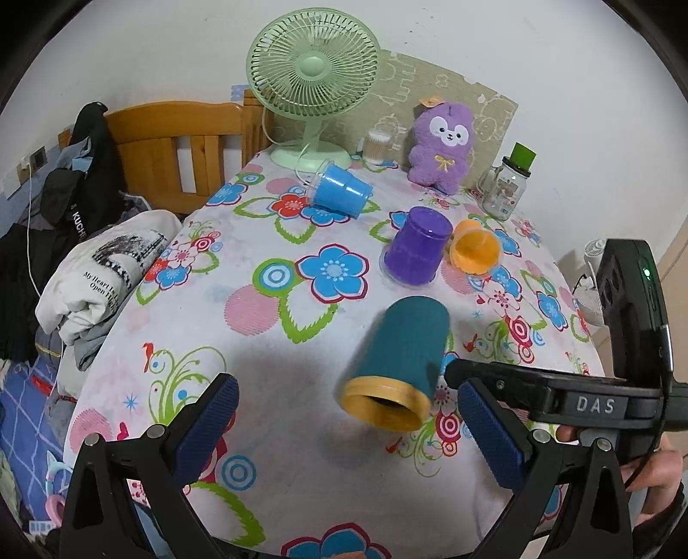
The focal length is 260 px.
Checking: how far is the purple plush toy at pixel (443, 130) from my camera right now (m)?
0.452 meters, roughly.
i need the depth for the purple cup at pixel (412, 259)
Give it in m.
Somewhere near 0.284 meters.
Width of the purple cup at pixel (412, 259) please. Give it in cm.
About 6.0 centimeters across.
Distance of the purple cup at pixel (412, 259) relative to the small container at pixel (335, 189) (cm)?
It comes to 15.3 centimeters.
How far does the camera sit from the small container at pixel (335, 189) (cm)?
It's about 34.7 centimeters away.
